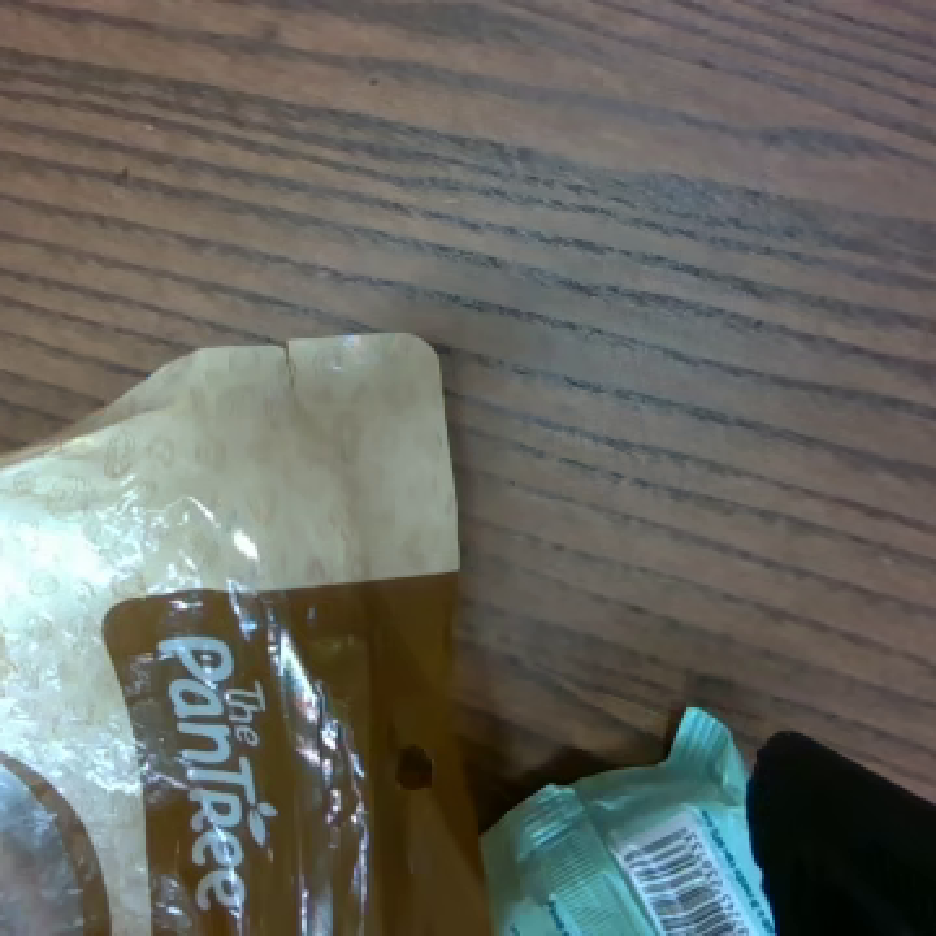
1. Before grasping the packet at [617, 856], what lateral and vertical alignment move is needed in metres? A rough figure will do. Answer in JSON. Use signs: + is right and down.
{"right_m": 0.05, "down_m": 0.06}
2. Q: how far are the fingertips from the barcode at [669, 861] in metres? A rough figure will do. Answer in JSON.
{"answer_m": 0.09}
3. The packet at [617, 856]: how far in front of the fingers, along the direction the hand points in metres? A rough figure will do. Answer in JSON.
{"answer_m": 0.04}
